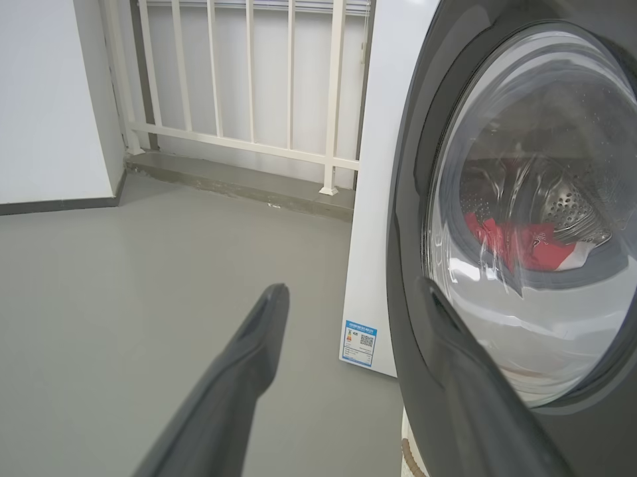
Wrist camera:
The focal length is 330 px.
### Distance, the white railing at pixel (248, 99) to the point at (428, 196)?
roughly 994 mm

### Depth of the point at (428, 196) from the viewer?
Its depth is about 422 mm.

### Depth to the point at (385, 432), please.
The depth is 542 mm.

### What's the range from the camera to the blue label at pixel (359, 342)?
It's roughly 614 mm from the lens.

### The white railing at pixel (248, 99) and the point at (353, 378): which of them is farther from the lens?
It would be the white railing at pixel (248, 99).

